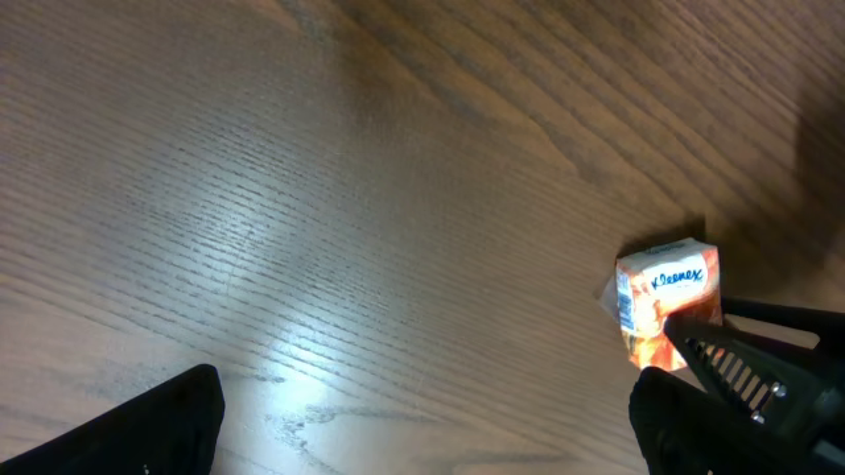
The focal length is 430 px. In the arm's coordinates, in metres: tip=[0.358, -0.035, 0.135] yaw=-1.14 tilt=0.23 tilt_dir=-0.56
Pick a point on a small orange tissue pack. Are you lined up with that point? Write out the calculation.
Small orange tissue pack: at (667, 276)
Spot straight below the gripper: (372, 214)
Error right in the image ≈ 0.161 m
Error up in the image ≈ -0.035 m
Image right, in the arm's axes = (cos(yaw), sin(yaw)) = (cos(-1.14), sin(-1.14)) = (0.418, -0.909)
Image up, in the arm's axes = (-sin(yaw), cos(yaw)) = (0.909, 0.418)
Move = error right × image right + error up × image up = 0.161 × (0.418, -0.909) + (-0.035) × (0.909, 0.418) = (0.035, -0.161) m
Target = tip + move = (0.358, -0.035) + (0.035, -0.161) = (0.393, -0.196) m
Length of the move = √(0.035² + (-0.161)²) = 0.165 m
Lined up (within 0.02 m)? 0.165 ≥ 0.02, so no
